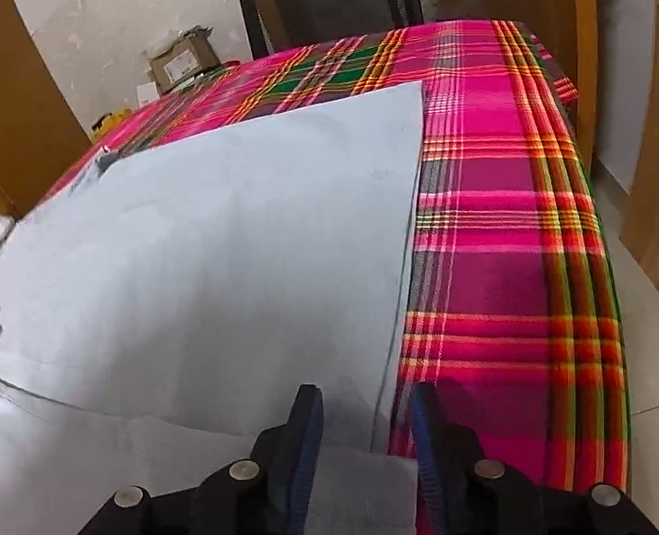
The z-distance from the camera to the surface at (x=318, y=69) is 41.8 centimeters.
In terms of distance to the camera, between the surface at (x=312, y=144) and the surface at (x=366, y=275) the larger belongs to the surface at (x=312, y=144).
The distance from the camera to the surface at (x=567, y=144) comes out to 18.6 centimeters.
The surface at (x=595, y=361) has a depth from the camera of 10.7 centimeters.
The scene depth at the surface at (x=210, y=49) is 120.2 centimeters.
